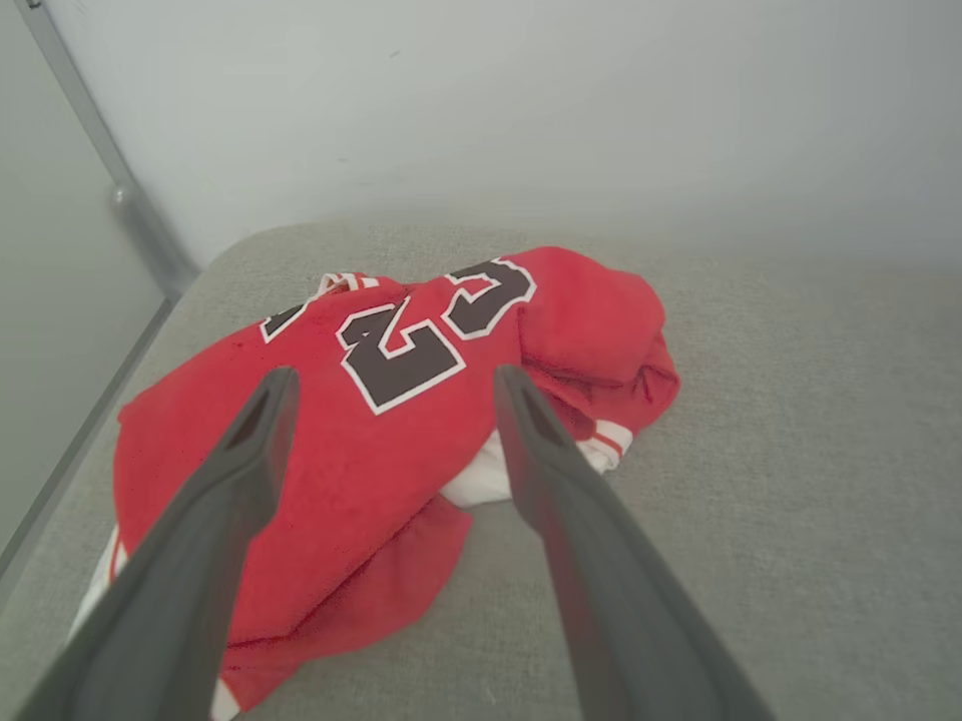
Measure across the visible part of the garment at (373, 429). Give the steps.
Real size: about 14.4 cm
Opposite edges: (292, 307), (457, 554)
Size in pixels = sqrt((457 - 292)^2 + (554 - 307)^2) = 297 px
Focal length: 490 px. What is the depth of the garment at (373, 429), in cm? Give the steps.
Depth = focal length * real size / size in pixels = 490 * 14.4 / 297 = 23.8 cm
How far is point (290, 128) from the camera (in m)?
0.51
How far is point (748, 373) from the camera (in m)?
0.26
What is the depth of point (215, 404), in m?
0.22
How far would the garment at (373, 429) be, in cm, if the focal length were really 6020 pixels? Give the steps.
Depth = focal length * real size / size in pixels = 6020 * 14.4 / 297 = 291.9 cm
